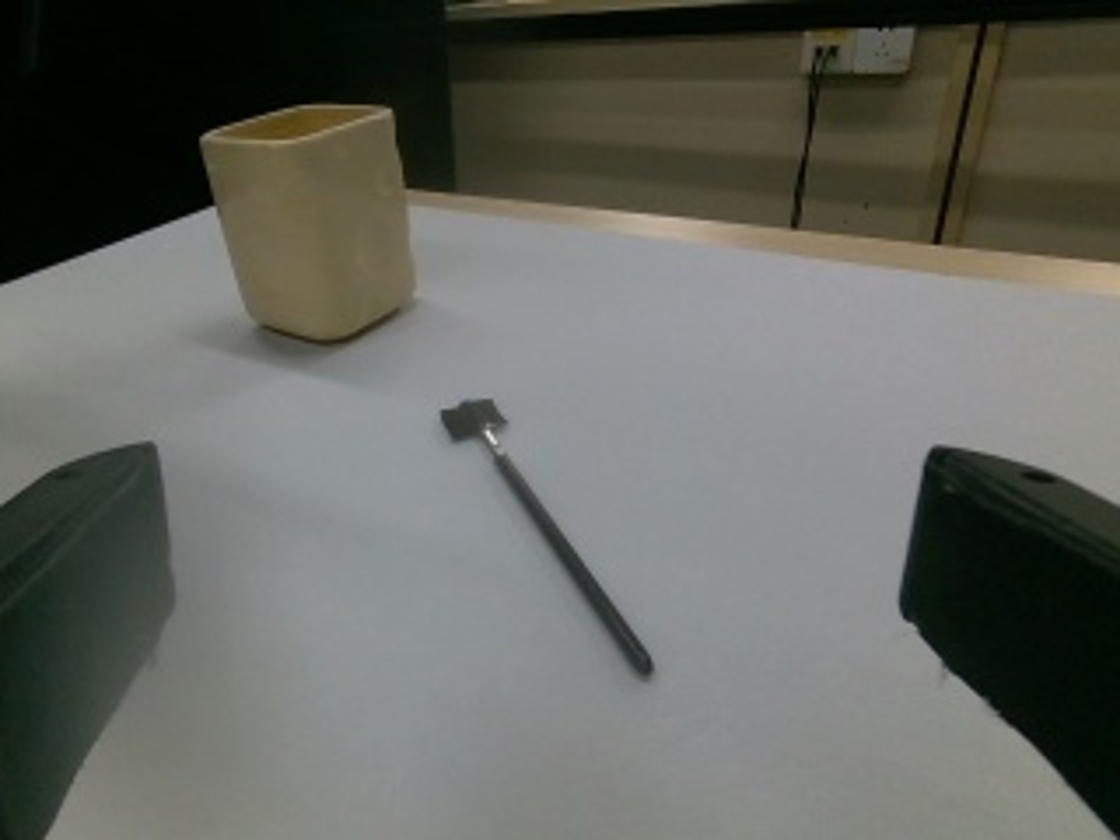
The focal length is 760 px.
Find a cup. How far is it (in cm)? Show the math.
Pixel: (309, 218)
Edge pixels: (230, 246), (409, 198)
Span in the image = √((409 − 230)² + (246 − 198)²) = 185 px
Real span ≈ 10.0 cm
Depth = focal length × real span / span in the image = 760 × 10.0 / 185 = 41.1 cm
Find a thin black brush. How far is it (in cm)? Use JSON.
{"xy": [558, 533], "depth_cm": 26.2}
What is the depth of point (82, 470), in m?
0.081
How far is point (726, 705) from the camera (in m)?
0.203
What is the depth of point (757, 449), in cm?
29.5
